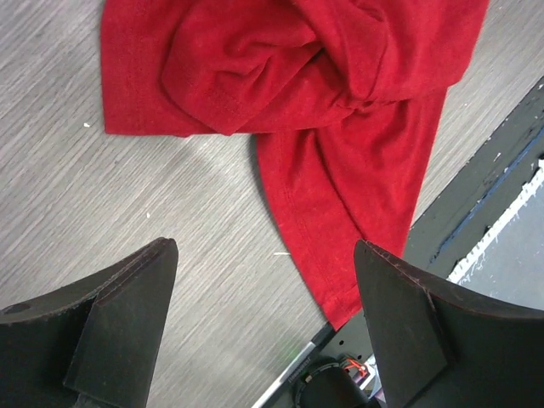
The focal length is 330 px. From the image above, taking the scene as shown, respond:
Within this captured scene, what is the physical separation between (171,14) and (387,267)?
199mm

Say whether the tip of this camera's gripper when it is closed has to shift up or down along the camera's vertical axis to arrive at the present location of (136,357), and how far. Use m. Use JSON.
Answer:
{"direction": "down", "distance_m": 0.030}

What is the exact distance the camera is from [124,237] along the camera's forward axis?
243mm

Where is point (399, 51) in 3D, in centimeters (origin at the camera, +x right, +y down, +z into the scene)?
(9.1, -11.1, 23.8)

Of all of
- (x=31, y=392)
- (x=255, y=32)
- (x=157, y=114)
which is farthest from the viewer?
(x=157, y=114)

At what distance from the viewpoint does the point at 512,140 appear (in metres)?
0.39

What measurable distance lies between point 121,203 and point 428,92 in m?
0.26

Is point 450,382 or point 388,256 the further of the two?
point 388,256

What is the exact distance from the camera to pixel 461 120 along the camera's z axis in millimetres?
345

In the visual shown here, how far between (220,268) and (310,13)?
7.83 inches

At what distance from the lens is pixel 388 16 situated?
0.725 ft

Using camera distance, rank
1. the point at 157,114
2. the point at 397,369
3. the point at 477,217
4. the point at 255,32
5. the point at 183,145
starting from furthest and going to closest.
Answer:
the point at 477,217, the point at 183,145, the point at 157,114, the point at 255,32, the point at 397,369

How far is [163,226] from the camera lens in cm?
25.2

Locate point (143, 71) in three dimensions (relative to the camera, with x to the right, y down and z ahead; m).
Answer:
(-0.083, -0.086, 0.213)

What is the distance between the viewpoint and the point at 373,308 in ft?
0.41

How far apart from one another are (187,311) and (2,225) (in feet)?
0.47

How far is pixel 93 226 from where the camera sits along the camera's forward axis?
0.23m

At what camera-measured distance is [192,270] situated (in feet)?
0.90

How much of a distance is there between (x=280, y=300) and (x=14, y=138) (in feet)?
0.79

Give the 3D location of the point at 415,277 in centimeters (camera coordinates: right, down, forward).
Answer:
(4.2, 2.1, 9.8)

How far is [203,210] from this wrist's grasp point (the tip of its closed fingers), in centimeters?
12.4

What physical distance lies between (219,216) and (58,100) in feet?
0.43

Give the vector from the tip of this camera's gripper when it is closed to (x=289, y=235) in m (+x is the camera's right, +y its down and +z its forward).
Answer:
(0.018, 0.008, 0.146)

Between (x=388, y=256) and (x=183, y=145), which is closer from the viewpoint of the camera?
(x=388, y=256)

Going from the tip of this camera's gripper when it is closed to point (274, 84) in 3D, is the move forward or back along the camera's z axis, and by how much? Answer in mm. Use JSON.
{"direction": "forward", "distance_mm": 75}

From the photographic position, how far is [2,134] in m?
0.20

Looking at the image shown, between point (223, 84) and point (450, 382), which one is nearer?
point (450, 382)
